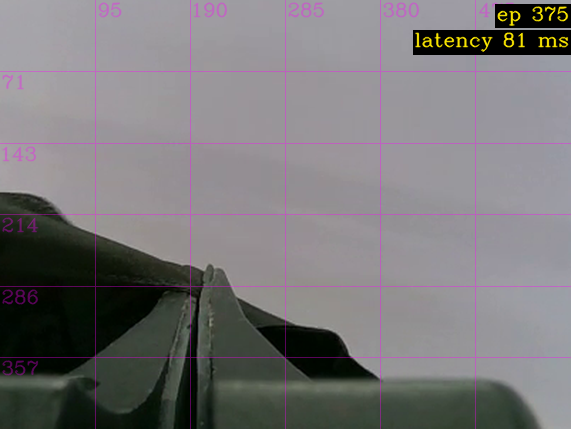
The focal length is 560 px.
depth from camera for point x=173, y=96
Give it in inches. ~22.8 in
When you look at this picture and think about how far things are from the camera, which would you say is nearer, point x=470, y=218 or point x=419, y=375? point x=470, y=218
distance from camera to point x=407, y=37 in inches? ~20.3 in
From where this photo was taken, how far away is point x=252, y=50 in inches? ~21.5 in
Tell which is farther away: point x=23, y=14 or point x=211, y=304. point x=23, y=14
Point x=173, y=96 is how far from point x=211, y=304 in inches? ~19.6 in
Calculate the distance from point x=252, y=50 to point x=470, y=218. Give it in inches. ~10.9 in
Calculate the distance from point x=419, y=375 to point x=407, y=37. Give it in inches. ~15.3 in
